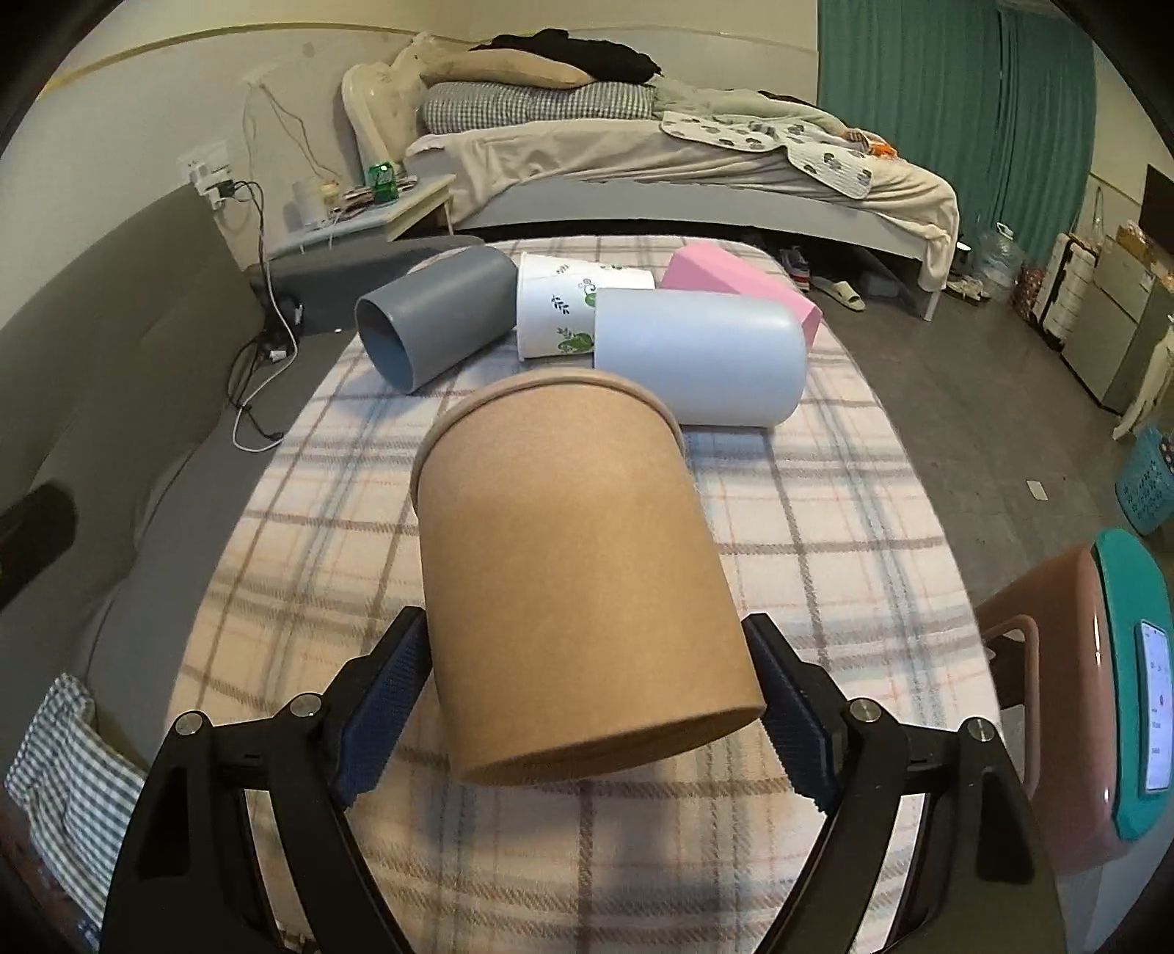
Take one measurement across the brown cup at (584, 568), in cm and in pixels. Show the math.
Physical span ≈ 6.7 cm
Edges: (428, 614), (708, 532)
Span in pixels = √((708 - 428)² + (614 - 532)²) = 292 px
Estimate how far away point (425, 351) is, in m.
0.244
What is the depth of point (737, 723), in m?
0.088
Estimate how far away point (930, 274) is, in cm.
115.1
